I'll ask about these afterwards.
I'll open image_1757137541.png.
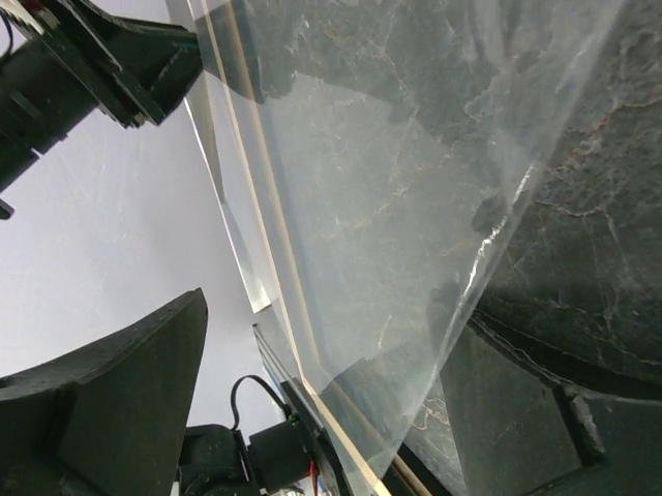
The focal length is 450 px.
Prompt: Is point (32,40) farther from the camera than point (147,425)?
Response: Yes.

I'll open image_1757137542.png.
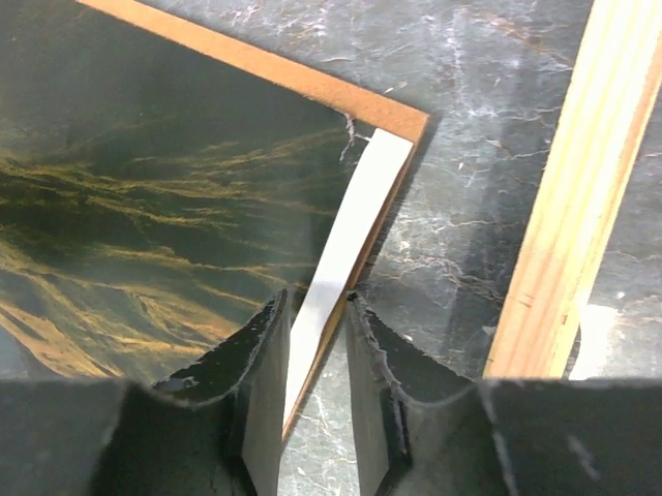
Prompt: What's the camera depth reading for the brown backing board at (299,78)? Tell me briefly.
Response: Estimated at 15.6 centimetres.

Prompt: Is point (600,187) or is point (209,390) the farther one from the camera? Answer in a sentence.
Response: Point (600,187) lies farther out.

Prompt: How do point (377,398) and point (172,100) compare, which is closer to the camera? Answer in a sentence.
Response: That would be point (377,398).

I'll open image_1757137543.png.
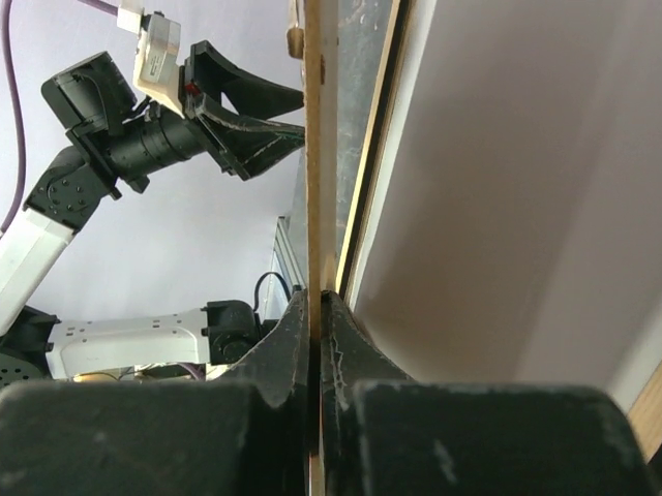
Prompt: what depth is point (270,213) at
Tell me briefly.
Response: Roughly 90.4 centimetres from the viewpoint.

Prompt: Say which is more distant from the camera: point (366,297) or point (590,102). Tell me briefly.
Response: Point (366,297), by depth.

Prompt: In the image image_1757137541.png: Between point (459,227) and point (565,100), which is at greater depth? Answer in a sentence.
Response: Point (459,227) is more distant.

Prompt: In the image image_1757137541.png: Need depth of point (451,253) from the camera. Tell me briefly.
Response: Roughly 13.8 centimetres.

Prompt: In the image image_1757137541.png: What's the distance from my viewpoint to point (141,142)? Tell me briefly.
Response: Somewhere near 68.7 centimetres.

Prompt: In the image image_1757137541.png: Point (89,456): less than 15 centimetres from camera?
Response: Yes.

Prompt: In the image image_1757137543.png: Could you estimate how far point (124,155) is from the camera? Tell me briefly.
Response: Roughly 44.4 centimetres.

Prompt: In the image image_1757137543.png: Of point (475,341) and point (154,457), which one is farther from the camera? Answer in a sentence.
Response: Point (475,341) is further.

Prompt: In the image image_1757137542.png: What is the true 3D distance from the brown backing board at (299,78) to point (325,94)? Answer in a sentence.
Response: I'd say 1.2 centimetres.

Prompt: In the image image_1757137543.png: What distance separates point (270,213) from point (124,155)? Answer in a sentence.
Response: I get 46.9 centimetres.

